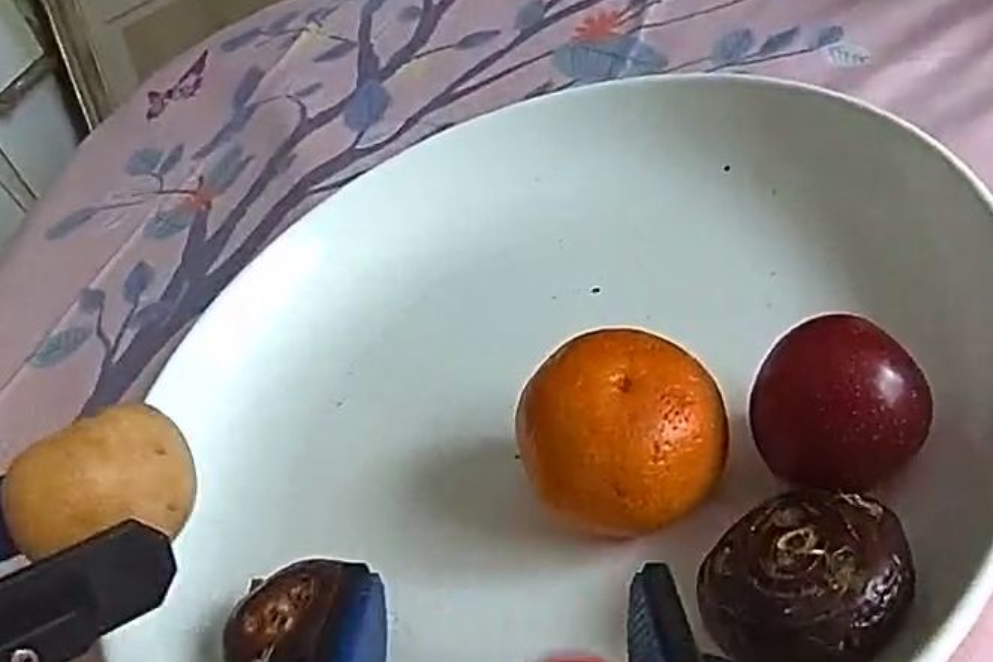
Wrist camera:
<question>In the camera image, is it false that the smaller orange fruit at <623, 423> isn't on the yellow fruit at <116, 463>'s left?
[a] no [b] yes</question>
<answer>a</answer>
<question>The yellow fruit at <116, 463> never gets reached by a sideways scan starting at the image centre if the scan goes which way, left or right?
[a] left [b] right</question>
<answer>b</answer>
